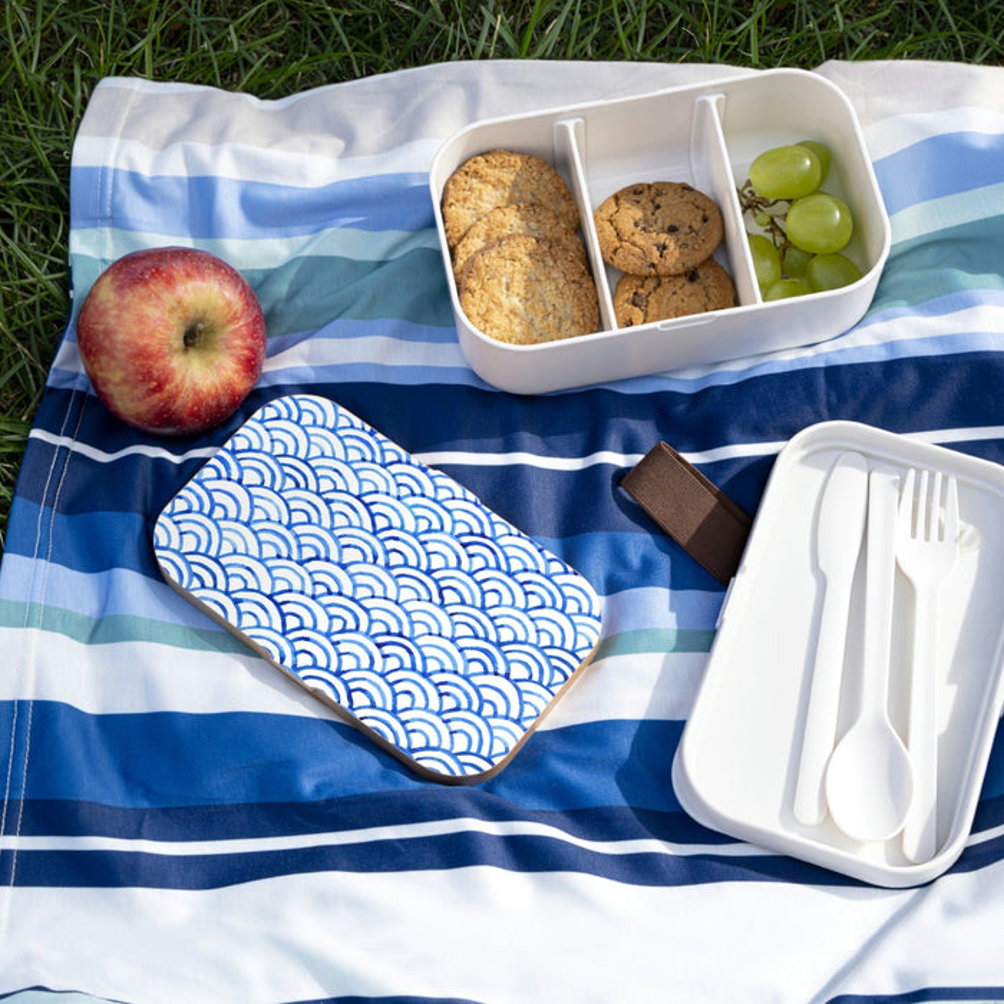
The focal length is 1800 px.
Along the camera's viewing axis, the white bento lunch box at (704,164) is 75.3 centimeters out.
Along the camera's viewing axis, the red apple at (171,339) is 71.4 centimeters out.
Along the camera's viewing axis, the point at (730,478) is 73.4 centimeters out.
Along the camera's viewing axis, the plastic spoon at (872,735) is 67.9 centimeters out.
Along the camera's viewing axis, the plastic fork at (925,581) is 69.6 centimeters out.
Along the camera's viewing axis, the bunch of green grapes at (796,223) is 72.4 centimeters out.
